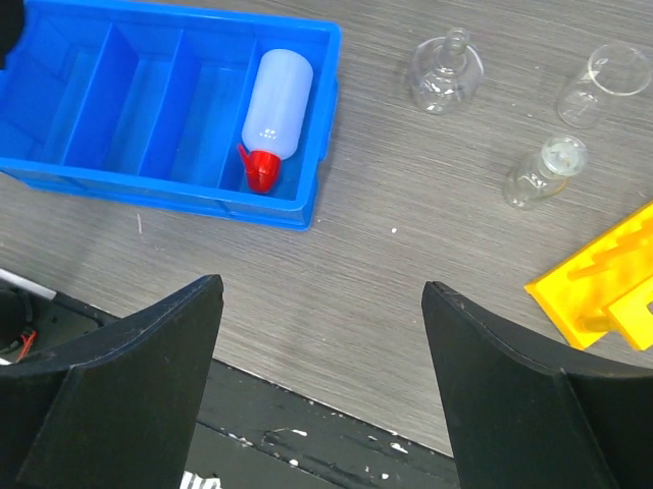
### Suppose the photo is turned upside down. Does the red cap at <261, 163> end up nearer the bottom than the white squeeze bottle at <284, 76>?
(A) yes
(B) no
B

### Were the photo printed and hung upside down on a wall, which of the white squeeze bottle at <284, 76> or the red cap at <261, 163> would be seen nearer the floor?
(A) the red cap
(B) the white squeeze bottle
B

